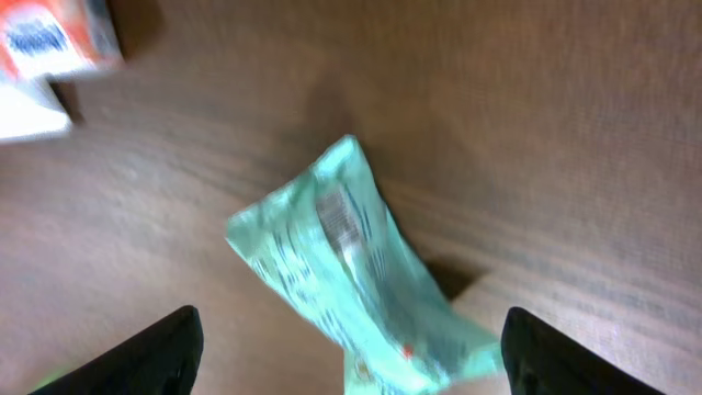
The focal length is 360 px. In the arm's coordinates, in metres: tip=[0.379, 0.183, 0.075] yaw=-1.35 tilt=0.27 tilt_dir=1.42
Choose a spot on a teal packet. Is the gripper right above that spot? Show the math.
Teal packet: pixel (351, 286)
Going straight down, the gripper lands at: (368, 273)
Error right in the image ≈ -0.005 m
Error up in the image ≈ -0.005 m
Image right, in the arm's axes = (cos(yaw), sin(yaw)) = (cos(-1.35), sin(-1.35)) = (0.219, -0.976)
Image up, in the arm's axes = (-sin(yaw), cos(yaw)) = (0.976, 0.219)
Move = error right × image right + error up × image up = -0.005 × (0.219, -0.976) + (-0.005) × (0.976, 0.219) = (-0.006, 0.004) m
Goal = tip + move = (0.379, 0.183) + (-0.006, 0.004) = (0.373, 0.187) m
Distance to move = √((-0.006)² + 0.004²) = 0.007 m
Lined up (within 0.02 m)? 0.007 < 0.02, so yes
